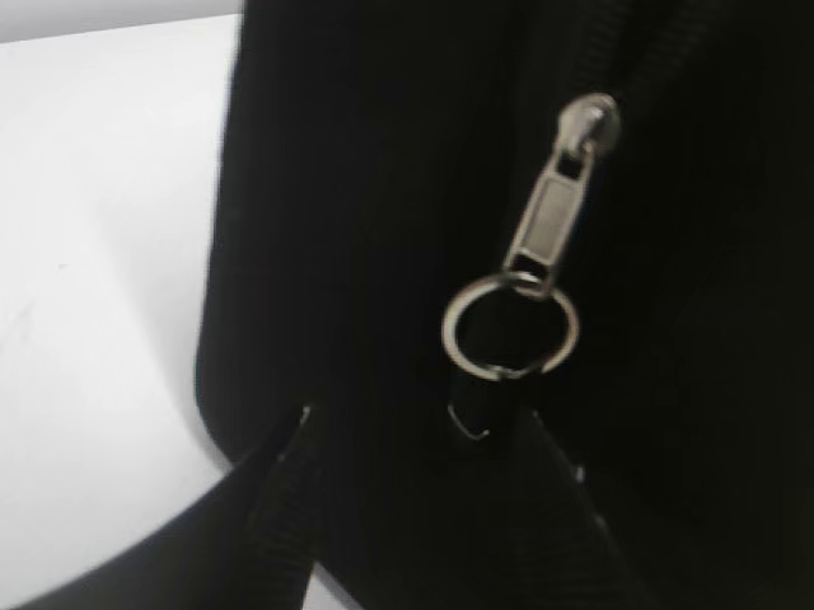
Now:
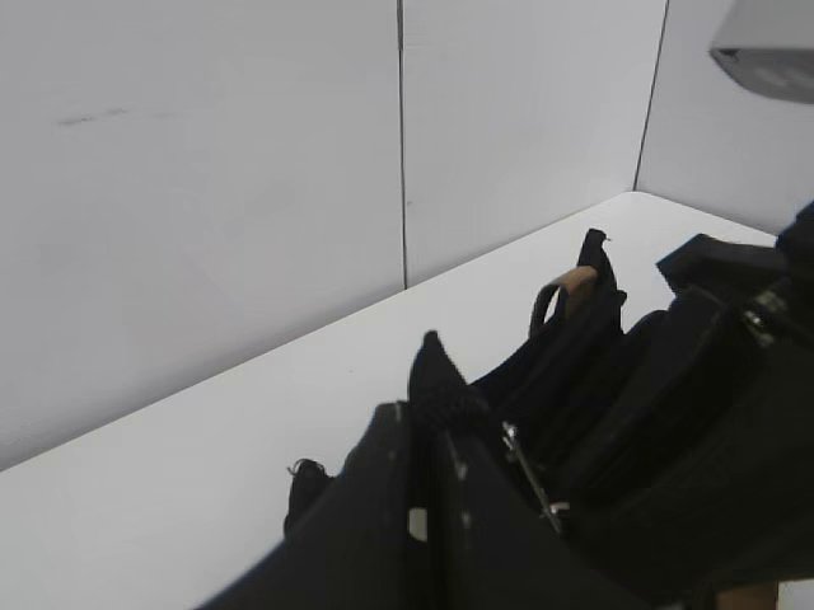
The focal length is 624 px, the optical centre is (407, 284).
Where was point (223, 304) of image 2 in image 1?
out of view
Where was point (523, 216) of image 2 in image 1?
out of view
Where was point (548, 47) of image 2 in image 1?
out of view
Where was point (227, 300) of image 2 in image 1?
out of view
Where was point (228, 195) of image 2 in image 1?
out of view
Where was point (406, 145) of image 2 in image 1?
out of view
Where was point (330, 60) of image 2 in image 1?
out of view
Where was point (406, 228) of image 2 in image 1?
out of view
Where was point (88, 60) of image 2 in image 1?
out of view
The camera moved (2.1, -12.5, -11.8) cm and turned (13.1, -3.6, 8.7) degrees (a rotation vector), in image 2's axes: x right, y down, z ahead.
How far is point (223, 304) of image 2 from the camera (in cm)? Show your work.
Match in image 1: out of view, so can't triangulate
Depth by eye ~ 55.0 cm
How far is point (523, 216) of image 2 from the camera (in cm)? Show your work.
Match in image 1: out of view, so can't triangulate
Depth by eye ~ 78.0 cm
